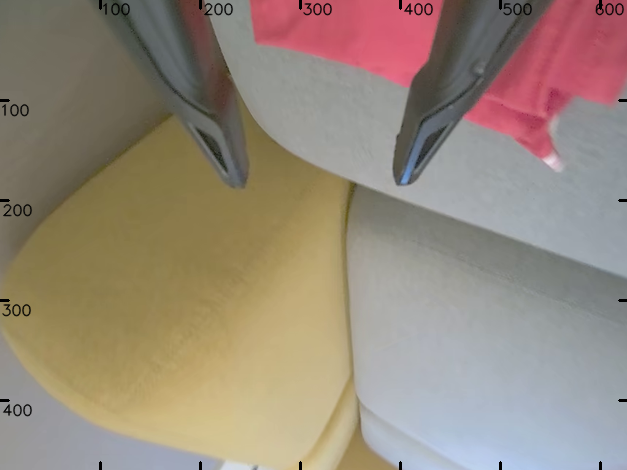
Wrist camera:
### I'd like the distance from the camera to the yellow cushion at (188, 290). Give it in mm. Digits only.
383

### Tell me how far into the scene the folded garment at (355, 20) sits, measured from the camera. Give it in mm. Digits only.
179

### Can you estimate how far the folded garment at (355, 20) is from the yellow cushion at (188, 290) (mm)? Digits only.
305

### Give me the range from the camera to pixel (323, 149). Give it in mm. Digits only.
361

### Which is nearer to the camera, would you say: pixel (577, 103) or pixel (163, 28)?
pixel (163, 28)

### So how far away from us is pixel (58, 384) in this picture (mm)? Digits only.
383

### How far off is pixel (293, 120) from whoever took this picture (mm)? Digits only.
350

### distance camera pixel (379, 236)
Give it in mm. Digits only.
482

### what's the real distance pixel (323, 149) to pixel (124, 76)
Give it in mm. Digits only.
328

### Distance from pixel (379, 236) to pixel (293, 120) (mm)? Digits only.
206

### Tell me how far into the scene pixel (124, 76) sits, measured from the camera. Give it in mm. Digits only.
487

